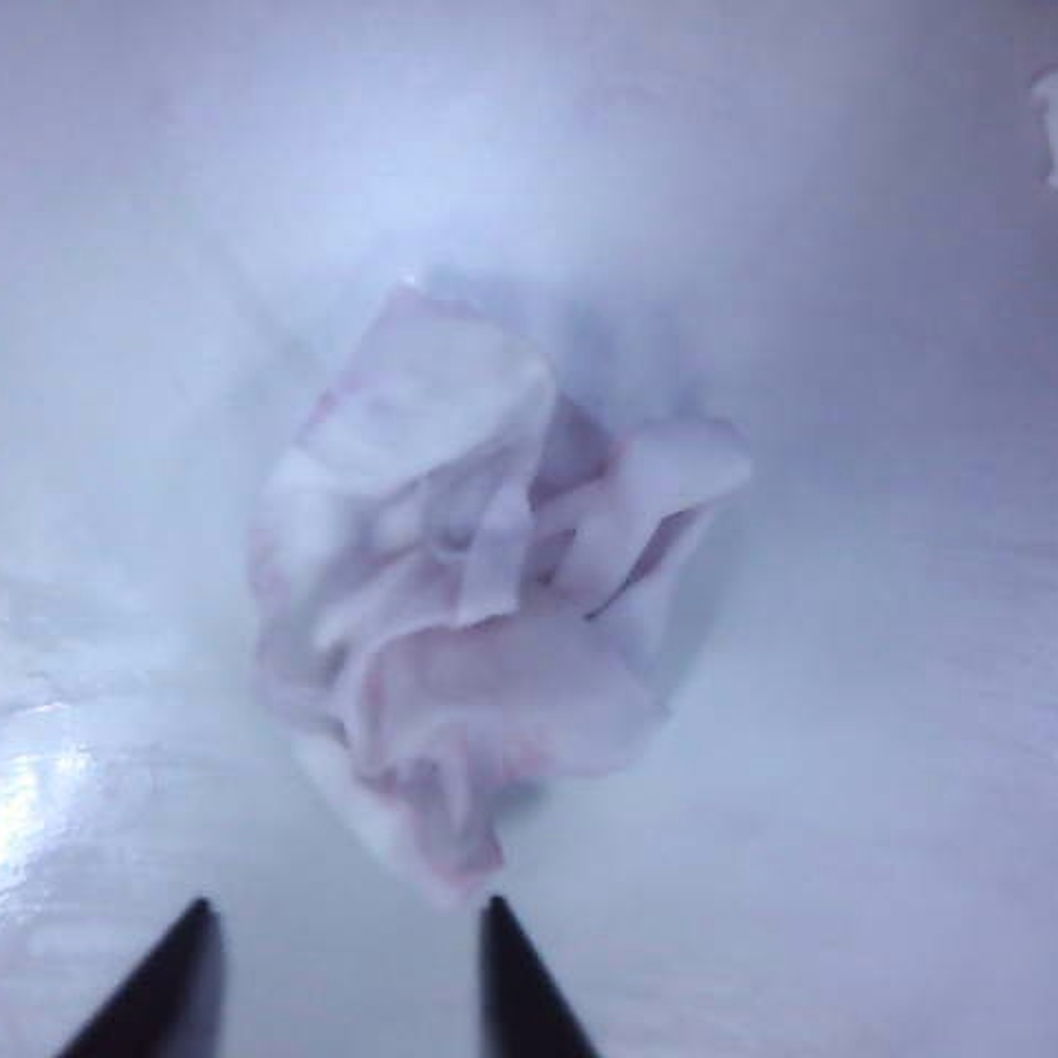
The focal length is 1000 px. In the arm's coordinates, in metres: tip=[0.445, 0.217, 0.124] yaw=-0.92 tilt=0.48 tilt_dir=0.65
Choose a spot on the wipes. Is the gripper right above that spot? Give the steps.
Wipes: at (466, 638)
Where the gripper would land: (403, 693)
Offset right in the picture ~ 0.011 m
Offset up in the picture ~ 0.011 m
Picture right, in the arm's axes = (cos(yaw), sin(yaw)) = (cos(-0.92), sin(-0.92)) = (0.606, -0.796)
Picture up, in the arm's axes = (-sin(yaw), cos(yaw)) = (0.796, 0.606)
Move = offset right * picture right + offset up * picture up = 0.011 * (0.606, -0.796) + 0.011 * (0.796, 0.606) = (0.015, -0.002) m
New position = tip + move = (0.445, 0.217) + (0.015, -0.002) = (0.460, 0.215) m
Distance to move = sqrt(0.015**2 + (-0.002)**2) = 0.015 m
Lined up (within 0.02 m)? 0.015 < 0.02, so yes
